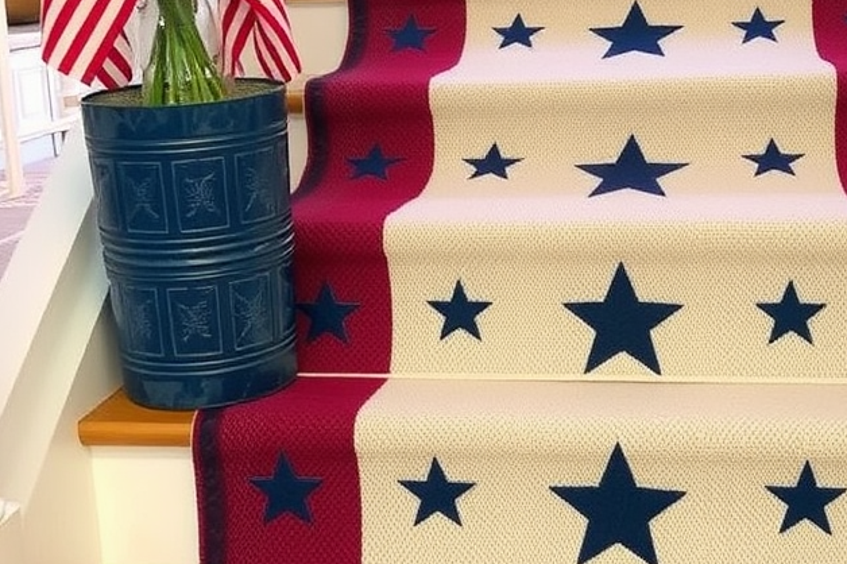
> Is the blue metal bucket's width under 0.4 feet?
No
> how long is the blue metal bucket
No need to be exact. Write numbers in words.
One foot
